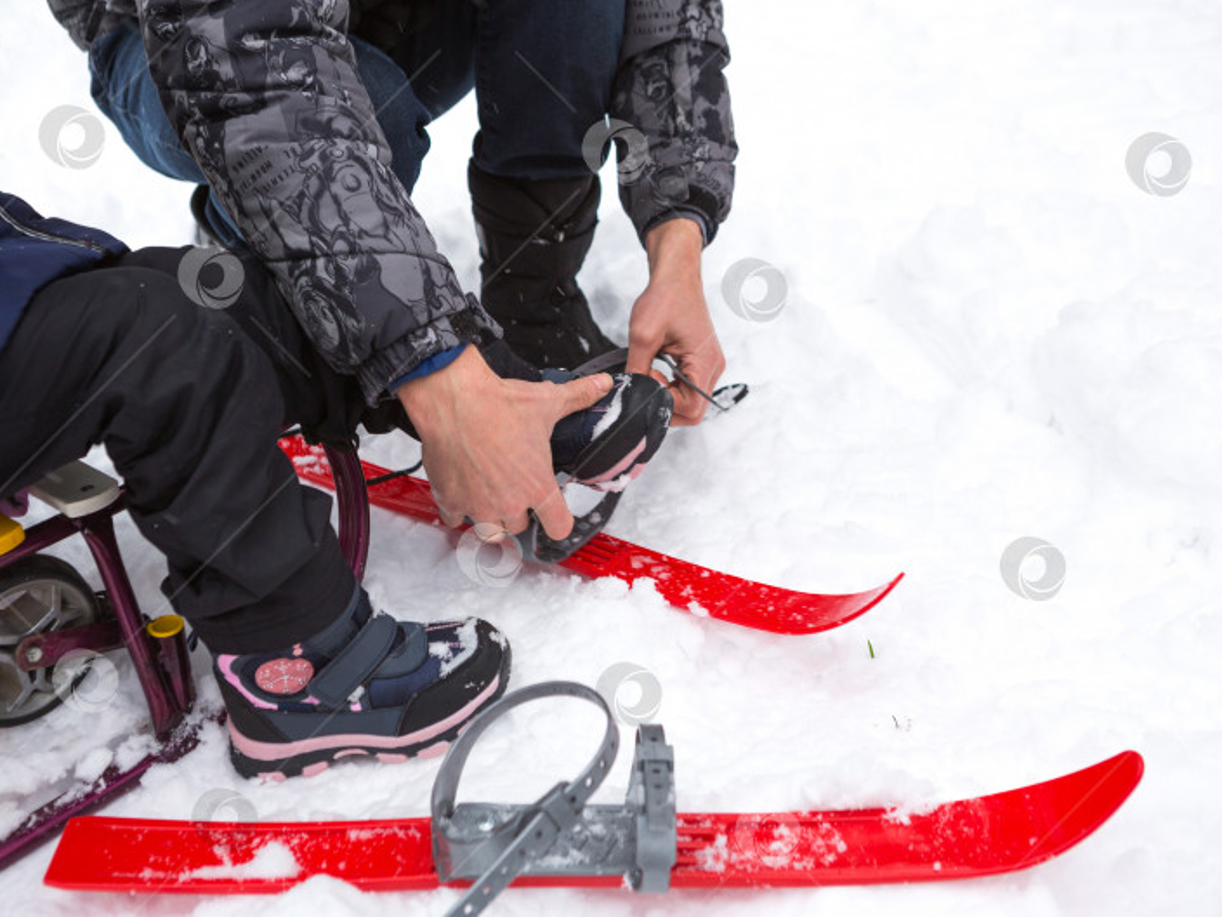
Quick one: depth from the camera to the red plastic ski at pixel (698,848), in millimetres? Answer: approx. 627 mm
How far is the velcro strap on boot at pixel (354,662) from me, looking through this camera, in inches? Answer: approx. 27.5 in
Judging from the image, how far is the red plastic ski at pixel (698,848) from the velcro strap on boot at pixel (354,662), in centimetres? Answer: approx. 23.8 cm
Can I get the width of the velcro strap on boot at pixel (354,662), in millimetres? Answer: approx. 25 mm
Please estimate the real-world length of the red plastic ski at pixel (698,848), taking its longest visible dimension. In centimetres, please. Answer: approx. 62.1 cm
